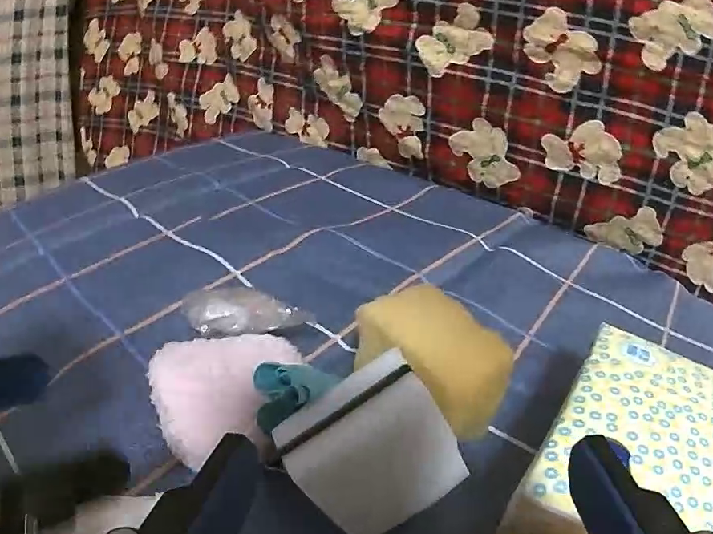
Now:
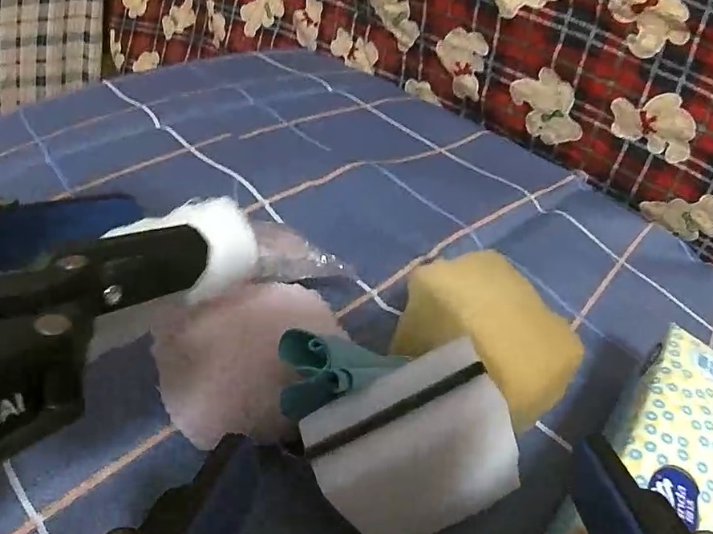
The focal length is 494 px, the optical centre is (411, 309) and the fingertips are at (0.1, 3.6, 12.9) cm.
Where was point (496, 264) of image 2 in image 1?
[429, 294]
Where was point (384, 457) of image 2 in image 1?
[341, 451]
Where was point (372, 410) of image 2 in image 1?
[325, 413]
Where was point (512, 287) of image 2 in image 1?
[445, 311]
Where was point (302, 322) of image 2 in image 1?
[273, 362]
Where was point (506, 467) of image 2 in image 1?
[452, 458]
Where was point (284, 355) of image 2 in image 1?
[258, 383]
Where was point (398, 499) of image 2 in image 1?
[359, 487]
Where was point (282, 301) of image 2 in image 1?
[255, 346]
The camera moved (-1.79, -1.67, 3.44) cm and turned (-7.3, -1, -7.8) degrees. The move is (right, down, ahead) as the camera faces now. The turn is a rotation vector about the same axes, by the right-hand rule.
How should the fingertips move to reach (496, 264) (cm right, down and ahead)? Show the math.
Same point in image 1: (429, 294)
Lens distortion: small
Corrected for the turn = (429, 294) rotated by (7.3, 1, 7.8) degrees = (444, 234)
Shift in x = 444 - 496 = -52 px
Pixels from centre = 444 - 411 = 33 px
Depth = (focal length · move right - pixels from centre · move ahead) / shift = (494 · (-1.79) - 33 · 3.44) / (-52) = (-884.26 - 113.52) / (-52) = -997.78 / (-52) = 19.2 cm
Right of the camera = (x - centre x) · depth / focal length = (496 - 411) · 19.2 / 494 = 3.3 cm
Down from the camera = (y - centre y) · depth / focal length = (264 - 309) · 19.2 / 494 = -1.7 cm
From the fingertips = (right, down, depth) - fingertips = (3.3, -1.7, 19.2) - (0.1, 3.6, 12.9) = (3.2, -5.3, 6.3) cm
Between the fingers? no
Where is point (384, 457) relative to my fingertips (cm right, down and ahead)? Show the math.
Same point in image 1: (341, 451)
Lens distortion: small
Corrected for the turn = (341, 451) rotated by (7.3, 1, 7.8) degrees = (338, 375)
Shift in y = 375 - 457 = -82 px
Pixels from centre = 375 - 309 = 66 px
Depth = (focal length · move down - pixels from centre · move ahead) / shift = (494 · (-1.67) - 66 · 3.44) / (-82) = (-824.98 - 227.04) / (-82) = -1052.02 / (-82) = 12.8 cm
Right of the camera ≈ -0.7 cm
Down from the camera ≈ 4.0 cm
From the fingertips = (right, down, depth) - fingertips = (-0.7, 4.0, 12.8) - (0.1, 3.6, 12.9) = (-0.8, 0.4, -0.1) cm
Between the fingers? yes
